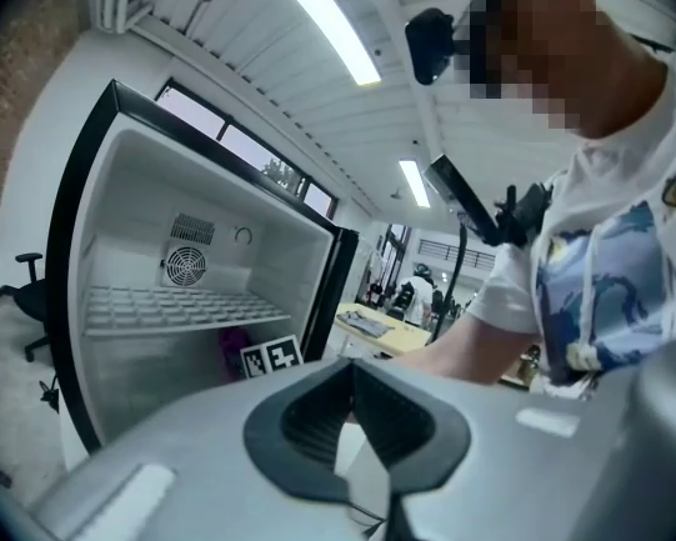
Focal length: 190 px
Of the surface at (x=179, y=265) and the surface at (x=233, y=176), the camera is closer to the surface at (x=233, y=176).
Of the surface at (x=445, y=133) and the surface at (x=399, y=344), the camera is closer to the surface at (x=399, y=344).
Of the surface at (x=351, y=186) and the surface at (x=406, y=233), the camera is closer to the surface at (x=351, y=186).
